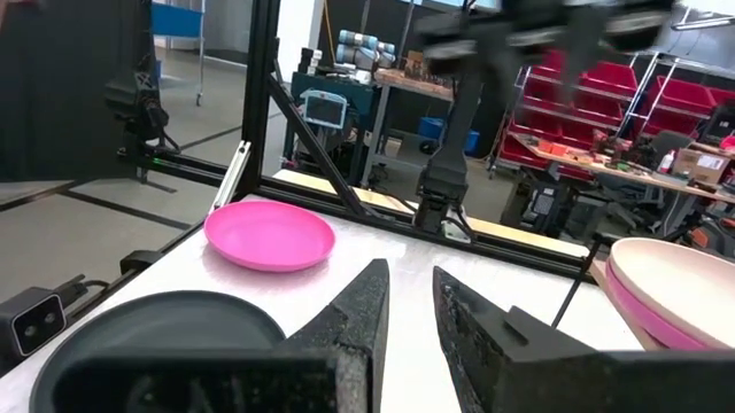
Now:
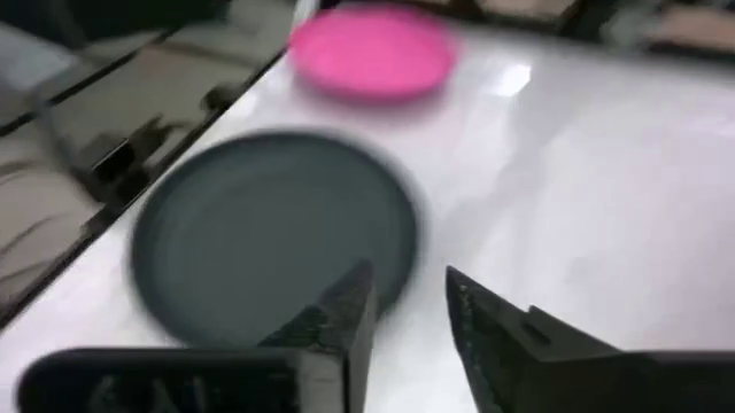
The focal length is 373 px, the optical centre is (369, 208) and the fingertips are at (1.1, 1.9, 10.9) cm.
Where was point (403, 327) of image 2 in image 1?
out of view
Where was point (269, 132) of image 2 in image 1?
[181, 290]
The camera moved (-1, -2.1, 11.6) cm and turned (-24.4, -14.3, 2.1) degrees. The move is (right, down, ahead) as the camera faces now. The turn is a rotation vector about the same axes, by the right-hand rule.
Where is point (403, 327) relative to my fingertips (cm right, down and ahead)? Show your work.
Match in image 1: out of view, so can't triangulate
Estimated depth ≈ 23.6 cm
Right of the camera = (x - centre x) * depth / focal length = (403 - 369) * 23.6 / 373 = 2.2 cm
Down from the camera = (y - centre y) * depth / focal length = (327 - 208) * 23.6 / 373 = 7.5 cm
From the fingertips = (right, down, depth) - fingertips = (2.2, 7.5, 23.6) - (1.1, 1.9, 10.9) = (1.1, 5.6, 12.7) cm
Between the fingers? no
